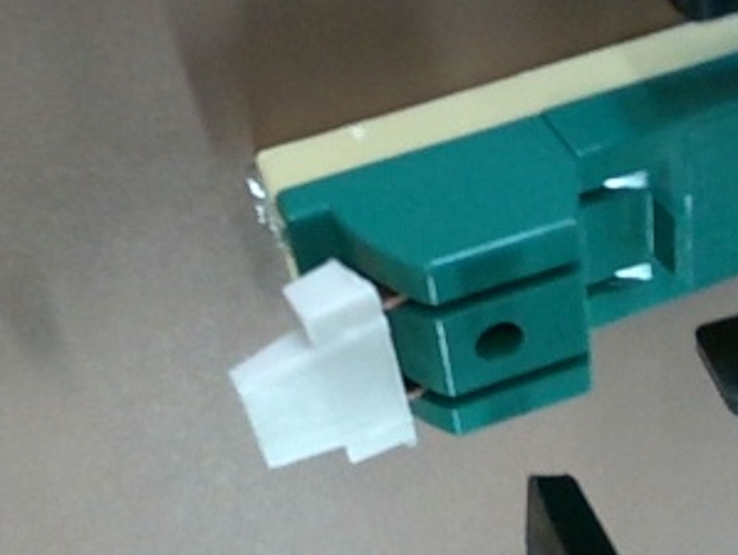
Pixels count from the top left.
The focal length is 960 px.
(1) Let me check the distance from point (90,159) to the switch at (612,216). Roughly is fine.
Solution: 10cm
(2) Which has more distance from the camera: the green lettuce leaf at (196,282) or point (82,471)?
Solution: green lettuce leaf not found
